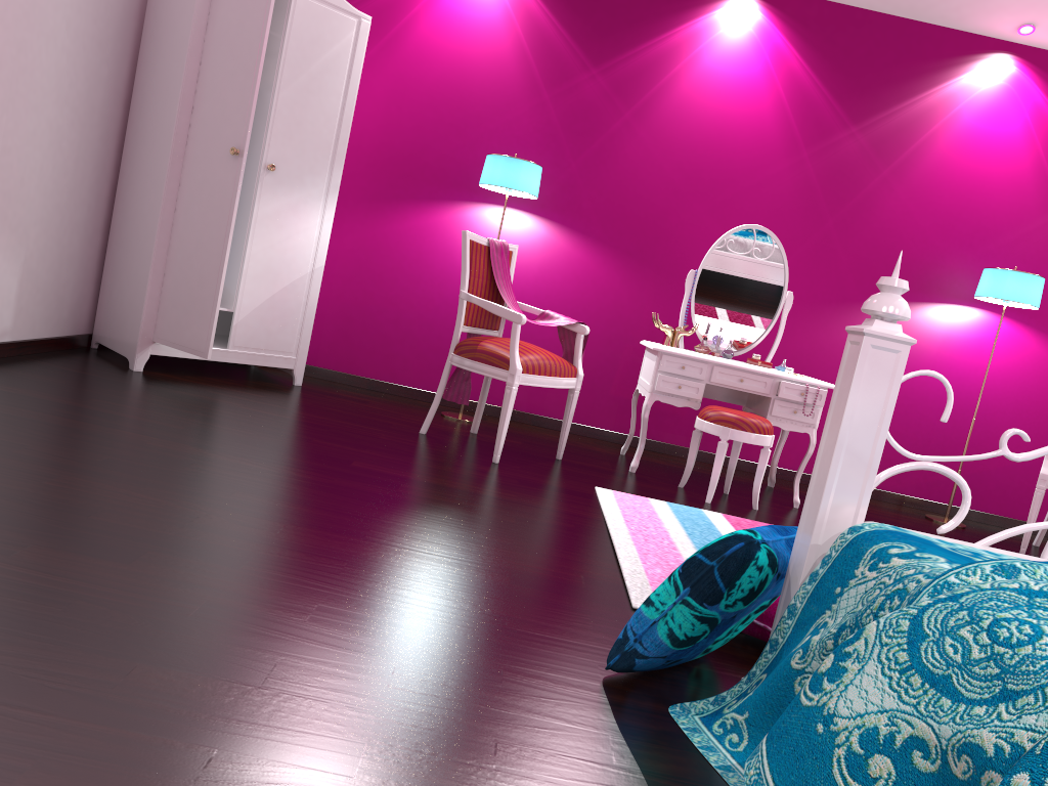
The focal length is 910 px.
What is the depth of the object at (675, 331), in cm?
447.6
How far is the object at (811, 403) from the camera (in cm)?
408.3
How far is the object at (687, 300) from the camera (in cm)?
455.6
